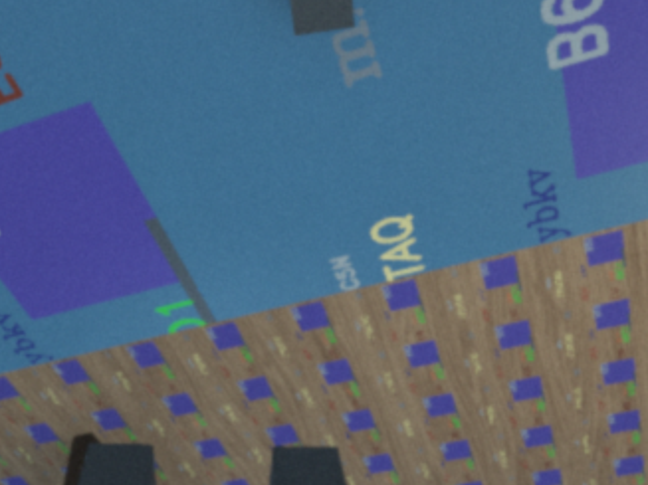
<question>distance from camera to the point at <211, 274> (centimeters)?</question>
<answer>48 cm.</answer>
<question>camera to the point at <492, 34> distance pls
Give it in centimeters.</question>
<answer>39 cm.</answer>
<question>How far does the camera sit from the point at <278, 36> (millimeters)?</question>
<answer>378 mm.</answer>
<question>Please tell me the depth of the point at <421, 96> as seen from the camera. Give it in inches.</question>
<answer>16 in.</answer>
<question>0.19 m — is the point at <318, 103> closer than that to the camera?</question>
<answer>No.</answer>
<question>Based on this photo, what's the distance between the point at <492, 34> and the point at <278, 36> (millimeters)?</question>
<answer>99 mm.</answer>
